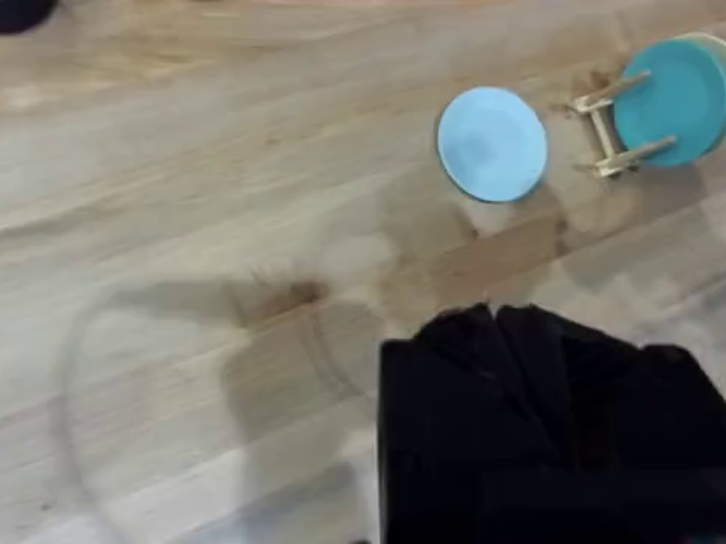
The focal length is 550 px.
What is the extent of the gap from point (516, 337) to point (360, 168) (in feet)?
1.19

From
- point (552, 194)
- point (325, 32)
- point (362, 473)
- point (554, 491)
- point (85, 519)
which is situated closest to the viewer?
point (554, 491)

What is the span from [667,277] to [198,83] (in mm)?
502

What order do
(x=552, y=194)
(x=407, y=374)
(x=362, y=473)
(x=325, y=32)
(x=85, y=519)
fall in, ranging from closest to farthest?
(x=407, y=374)
(x=85, y=519)
(x=362, y=473)
(x=325, y=32)
(x=552, y=194)

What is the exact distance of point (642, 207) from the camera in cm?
57.8

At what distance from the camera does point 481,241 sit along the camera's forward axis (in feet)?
1.74

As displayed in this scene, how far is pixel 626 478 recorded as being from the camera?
0.382 ft

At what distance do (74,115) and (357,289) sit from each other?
27.6 cm

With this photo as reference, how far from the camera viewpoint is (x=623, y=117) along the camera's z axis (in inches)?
21.98

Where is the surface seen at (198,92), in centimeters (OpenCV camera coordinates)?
(-14.3, -15.6, 48.2)

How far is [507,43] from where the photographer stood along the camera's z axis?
56.2 centimetres

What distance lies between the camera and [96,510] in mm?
421

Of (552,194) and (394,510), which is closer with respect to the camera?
(394,510)

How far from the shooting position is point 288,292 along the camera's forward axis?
18.83 inches

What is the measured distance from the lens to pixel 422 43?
53.9 cm

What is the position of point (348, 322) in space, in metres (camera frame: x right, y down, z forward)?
(-0.013, 0.045, 0.488)

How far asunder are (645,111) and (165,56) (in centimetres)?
45.1

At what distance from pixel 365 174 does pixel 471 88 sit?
144mm

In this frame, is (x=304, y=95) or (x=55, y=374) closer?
(x=55, y=374)

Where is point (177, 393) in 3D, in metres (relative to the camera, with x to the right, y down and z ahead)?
(-0.150, 0.099, 0.446)

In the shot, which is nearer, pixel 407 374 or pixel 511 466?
pixel 511 466

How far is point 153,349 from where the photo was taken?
17.57 inches

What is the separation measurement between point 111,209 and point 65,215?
34 millimetres
